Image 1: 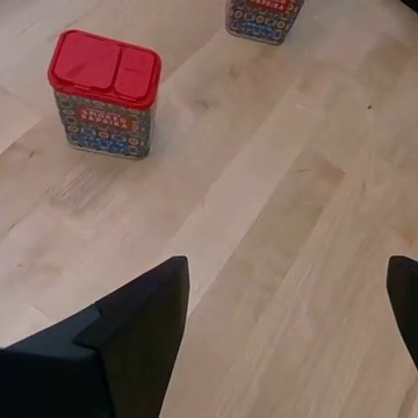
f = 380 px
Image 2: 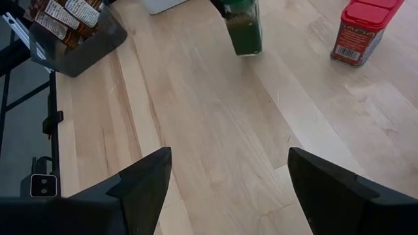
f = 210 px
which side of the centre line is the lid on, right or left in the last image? right
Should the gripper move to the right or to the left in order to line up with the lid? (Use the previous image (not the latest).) left
